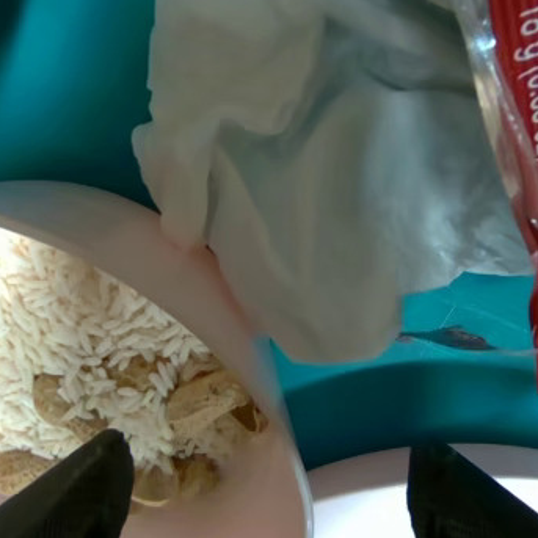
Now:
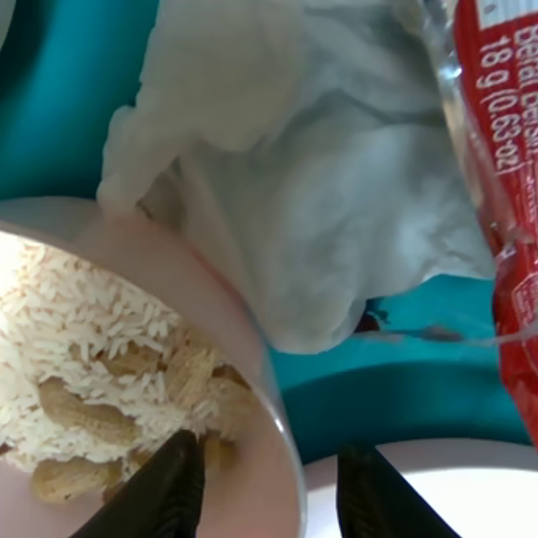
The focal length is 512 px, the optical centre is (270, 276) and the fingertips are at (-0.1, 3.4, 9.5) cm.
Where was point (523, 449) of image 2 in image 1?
out of view
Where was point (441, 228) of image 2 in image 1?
[468, 216]
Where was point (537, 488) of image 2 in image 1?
out of view
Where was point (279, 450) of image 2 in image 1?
[281, 459]
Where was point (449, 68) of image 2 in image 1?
[482, 38]
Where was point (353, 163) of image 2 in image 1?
[373, 144]
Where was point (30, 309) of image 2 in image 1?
[20, 307]
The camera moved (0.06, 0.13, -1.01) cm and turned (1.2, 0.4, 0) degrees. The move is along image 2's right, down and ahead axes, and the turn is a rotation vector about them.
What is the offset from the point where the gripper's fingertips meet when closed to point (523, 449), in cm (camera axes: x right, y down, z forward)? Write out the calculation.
Match in image 1: out of view, so can't triangulate
Depth ≈ 13.7 cm
Right of the camera = (x - centre x) * depth / focal length = (523 - 270) * 13.7 / 512 = 6.8 cm
Down from the camera = (y - centre y) * depth / focal length = (449 - 276) * 13.7 / 512 = 4.6 cm
From the fingertips = (right, down, depth) - fingertips = (6.8, 4.6, 13.7) - (-0.1, 3.4, 9.5) = (6.9, 1.2, 4.2) cm
If I closed now, would that point be between the fingertips? no
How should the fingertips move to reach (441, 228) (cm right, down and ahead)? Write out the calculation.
Match in image 1: (468, 216)
Lens distortion: small
Corrected for the turn = (468, 216) rotated by (-1.2, -0.4, 0) degrees = (463, 227)
Disparity in x = 463 - 441 = 22 px
Pixels from centre = 463 - 270 = 193 px
Depth = (focal length * move right - pixels from centre * move ahead) / disparity = (512 * 0.06 - 193 * (-1.01)) / 22 = (30.72 - (-194.93)) / 22 = 225.65 / 22 = 10.3 cm
Right of the camera = (x - centre x) * depth / focal length = (441 - 270) * 10.3 / 512 = 3.4 cm
Down from the camera = (y - centre y) * depth / focal length = (228 - 276) * 10.3 / 512 = -1.0 cm
From the fingertips = (right, down, depth) - fingertips = (3.4, -1.0, 10.3) - (-0.1, 3.4, 9.5) = (3.5, -4.4, 0.8) cm
If I closed now, would that point be between the fingertips? no
